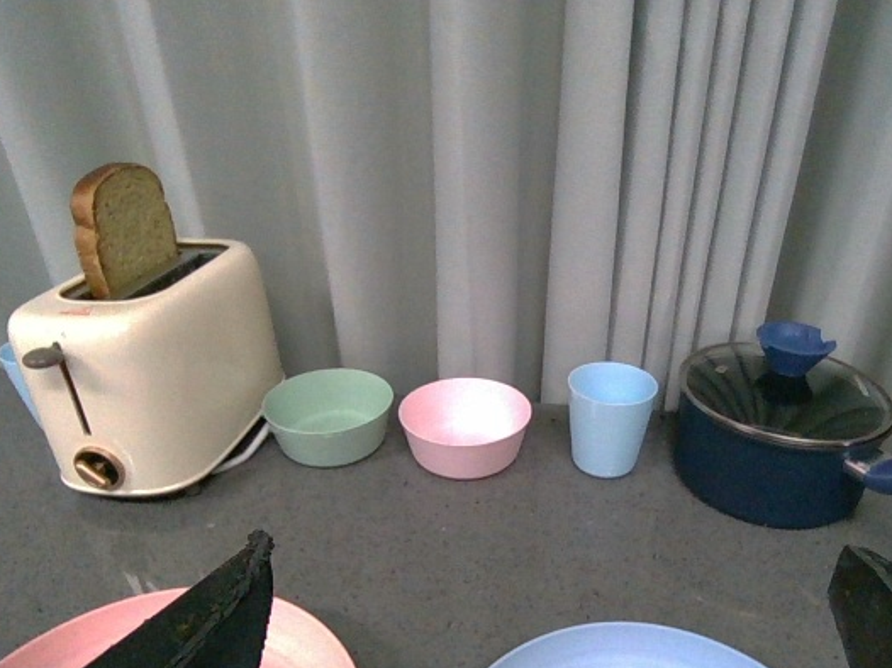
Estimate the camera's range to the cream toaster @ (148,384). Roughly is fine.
49 cm
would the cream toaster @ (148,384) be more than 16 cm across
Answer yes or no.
yes
